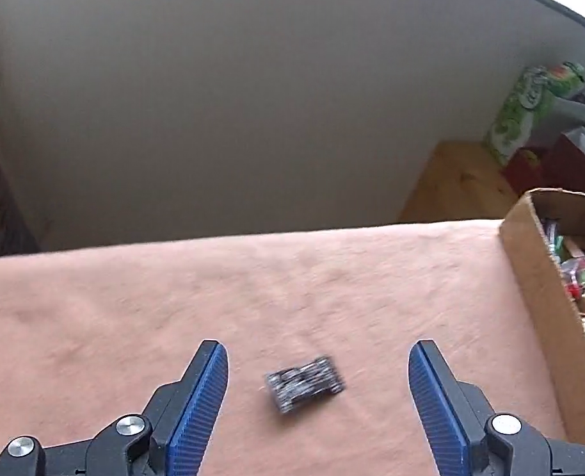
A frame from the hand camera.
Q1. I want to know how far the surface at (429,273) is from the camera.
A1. 0.326 m

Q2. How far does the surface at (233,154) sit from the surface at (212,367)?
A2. 0.717 m

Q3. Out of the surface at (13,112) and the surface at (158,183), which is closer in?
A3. the surface at (13,112)

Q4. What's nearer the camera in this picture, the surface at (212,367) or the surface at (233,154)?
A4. the surface at (212,367)

